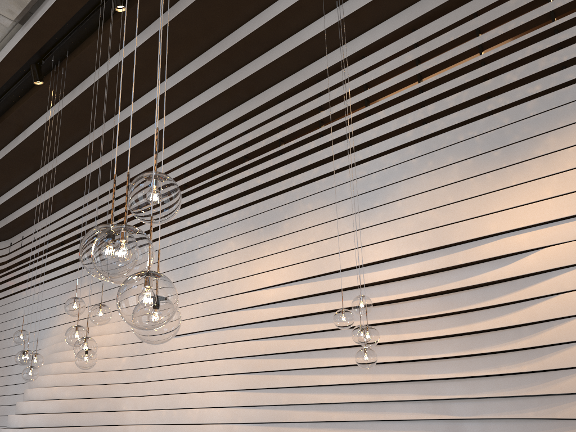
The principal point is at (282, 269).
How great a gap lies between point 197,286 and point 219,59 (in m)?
2.74

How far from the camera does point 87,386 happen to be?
683 centimetres

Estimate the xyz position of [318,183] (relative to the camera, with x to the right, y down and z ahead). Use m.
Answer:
(0.38, -0.92, 5.30)

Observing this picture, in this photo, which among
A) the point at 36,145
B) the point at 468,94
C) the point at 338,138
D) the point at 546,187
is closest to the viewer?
the point at 546,187

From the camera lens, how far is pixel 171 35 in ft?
18.8

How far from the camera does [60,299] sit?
8.52 meters

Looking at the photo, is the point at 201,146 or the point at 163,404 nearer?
the point at 163,404

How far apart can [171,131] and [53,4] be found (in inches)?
81.1

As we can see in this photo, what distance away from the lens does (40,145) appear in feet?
26.1

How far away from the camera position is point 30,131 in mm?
7659

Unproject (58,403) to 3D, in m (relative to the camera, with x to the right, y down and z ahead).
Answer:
(-3.06, 1.83, 6.78)

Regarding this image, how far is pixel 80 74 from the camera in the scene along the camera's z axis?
6.61 m

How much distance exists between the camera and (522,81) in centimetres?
415

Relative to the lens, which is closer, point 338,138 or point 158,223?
point 158,223

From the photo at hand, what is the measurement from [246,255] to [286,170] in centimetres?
108

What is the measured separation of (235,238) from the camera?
5.96 metres

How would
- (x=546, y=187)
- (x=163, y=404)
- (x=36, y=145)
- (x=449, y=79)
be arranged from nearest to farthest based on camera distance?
(x=546, y=187)
(x=449, y=79)
(x=163, y=404)
(x=36, y=145)

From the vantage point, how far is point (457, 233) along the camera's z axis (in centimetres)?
420

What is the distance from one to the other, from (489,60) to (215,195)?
3.45 metres

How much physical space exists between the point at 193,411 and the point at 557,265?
13.6ft

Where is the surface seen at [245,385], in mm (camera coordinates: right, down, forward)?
(-410, 1296, 5543)

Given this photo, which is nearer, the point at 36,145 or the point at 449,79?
the point at 449,79

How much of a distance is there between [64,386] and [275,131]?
4.51m
